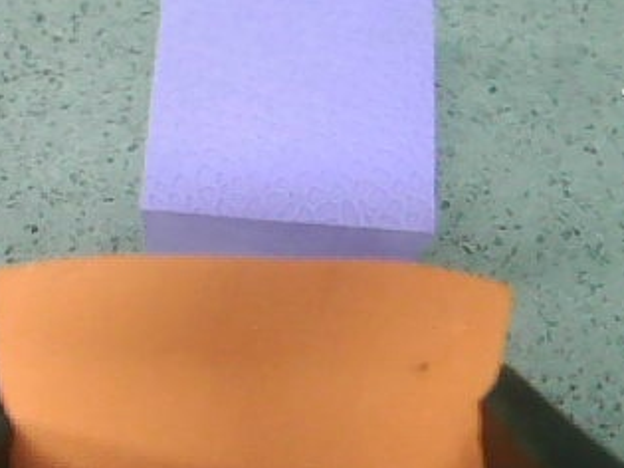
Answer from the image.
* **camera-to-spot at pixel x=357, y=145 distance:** 20.2 cm
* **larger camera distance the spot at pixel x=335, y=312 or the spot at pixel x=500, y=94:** the spot at pixel x=500, y=94
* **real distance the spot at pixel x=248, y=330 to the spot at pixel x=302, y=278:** 0.8 cm
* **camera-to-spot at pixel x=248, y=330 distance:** 10.2 cm
